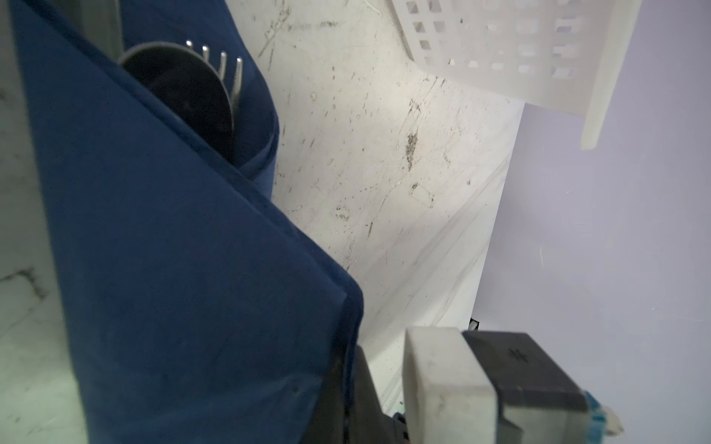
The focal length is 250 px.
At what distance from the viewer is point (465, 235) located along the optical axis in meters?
0.36

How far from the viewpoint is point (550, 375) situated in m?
0.07

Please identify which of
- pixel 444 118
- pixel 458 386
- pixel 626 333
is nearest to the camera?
pixel 458 386

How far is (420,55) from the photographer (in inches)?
6.17

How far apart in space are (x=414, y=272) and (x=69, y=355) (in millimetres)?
240

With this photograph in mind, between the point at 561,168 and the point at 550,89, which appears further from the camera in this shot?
the point at 561,168

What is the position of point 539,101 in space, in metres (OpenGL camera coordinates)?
(0.097, 0.055, -0.127)

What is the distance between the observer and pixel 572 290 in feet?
1.53

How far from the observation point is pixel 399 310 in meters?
0.26

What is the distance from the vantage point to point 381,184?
0.605 ft

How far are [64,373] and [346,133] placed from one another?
146 millimetres

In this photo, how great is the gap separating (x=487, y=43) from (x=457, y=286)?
34.1cm

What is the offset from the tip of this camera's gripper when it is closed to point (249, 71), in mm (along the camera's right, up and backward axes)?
(-38, 104, -2)

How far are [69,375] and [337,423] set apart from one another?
93 mm

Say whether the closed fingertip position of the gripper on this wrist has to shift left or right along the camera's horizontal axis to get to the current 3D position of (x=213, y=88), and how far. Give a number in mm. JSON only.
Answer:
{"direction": "left", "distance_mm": 45}

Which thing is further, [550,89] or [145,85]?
[550,89]

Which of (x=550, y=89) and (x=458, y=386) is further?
(x=550, y=89)

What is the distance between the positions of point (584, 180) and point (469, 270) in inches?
9.94

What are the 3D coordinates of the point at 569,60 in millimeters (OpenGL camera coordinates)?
(88, 59, -99)

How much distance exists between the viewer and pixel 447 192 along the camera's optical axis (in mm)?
277

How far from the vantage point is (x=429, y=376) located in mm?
72

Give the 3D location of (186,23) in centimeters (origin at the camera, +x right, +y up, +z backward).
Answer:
(-5.1, 5.7, -7.8)

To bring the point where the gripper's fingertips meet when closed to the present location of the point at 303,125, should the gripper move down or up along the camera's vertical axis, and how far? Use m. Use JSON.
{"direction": "up", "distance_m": 0.094}

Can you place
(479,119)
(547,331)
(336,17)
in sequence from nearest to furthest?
(336,17) → (479,119) → (547,331)

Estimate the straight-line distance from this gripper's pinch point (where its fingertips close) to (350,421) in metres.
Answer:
0.03

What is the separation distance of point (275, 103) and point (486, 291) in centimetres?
59.9

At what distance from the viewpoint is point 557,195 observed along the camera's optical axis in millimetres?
458
